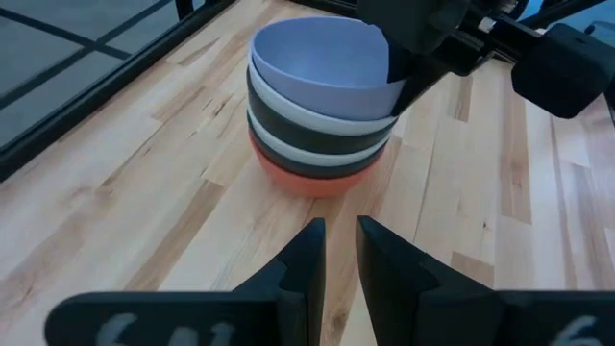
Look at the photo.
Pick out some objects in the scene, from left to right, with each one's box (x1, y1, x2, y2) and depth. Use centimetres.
1. dark gray bowl: [246, 71, 397, 155]; 25.6 cm
2. white bowl: [248, 106, 390, 167]; 27.3 cm
3. dark gray bowl: [248, 116, 386, 179]; 28.7 cm
4. white bowl: [249, 54, 396, 136]; 24.1 cm
5. orange red bowl: [249, 131, 381, 198]; 30.8 cm

